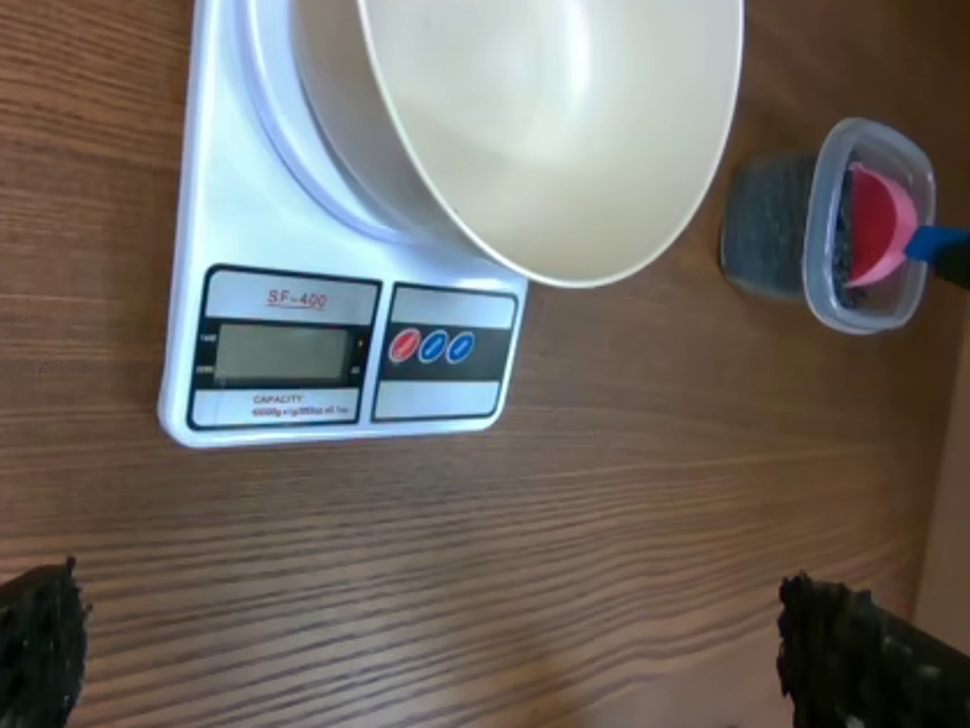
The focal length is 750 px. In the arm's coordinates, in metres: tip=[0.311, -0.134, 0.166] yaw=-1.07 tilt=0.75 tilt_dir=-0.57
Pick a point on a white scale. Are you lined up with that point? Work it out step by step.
White scale: pixel (342, 337)
Spot straight below the gripper: (78, 396)
Error right in the image ≈ 0.086 m
Error up in the image ≈ 0.016 m
Image right, in the arm's axes = (cos(yaw), sin(yaw)) = (cos(-1.07), sin(-1.07)) = (0.480, -0.877)
Image up, in the arm's axes = (-sin(yaw), cos(yaw)) = (0.877, 0.480)
Move = error right * image right + error up * image up = 0.086 * (0.480, -0.877) + 0.016 * (0.877, 0.480) = (0.055, -0.068) m
New position = tip + move = (0.311, -0.134) + (0.055, -0.068) = (0.366, -0.202) m
Length of the move = sqrt(0.055^2 + (-0.068)^2) = 0.087 m
Lined up (within 0.02 m)? 0.087 >= 0.02, so no
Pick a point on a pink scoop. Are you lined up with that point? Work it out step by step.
Pink scoop: pixel (885, 215)
Spot straight below the gripper: (78, 396)
Error right in the image ≈ 0.409 m
Error up in the image ≈ 0.070 m
Image right, in the arm's axes = (cos(yaw), sin(yaw)) = (cos(-1.07), sin(-1.07)) = (0.480, -0.877)
Image up, in the arm's axes = (-sin(yaw), cos(yaw)) = (0.877, 0.480)
Move = error right * image right + error up * image up = 0.409 * (0.480, -0.877) + 0.070 * (0.877, 0.480) = (0.258, -0.325) m
New position = tip + move = (0.311, -0.134) + (0.258, -0.325) = (0.569, -0.459) m
Length of the move = sqrt(0.258^2 + (-0.325)^2) = 0.415 m
Lined up (within 0.02 m)? 0.415 >= 0.02, so no
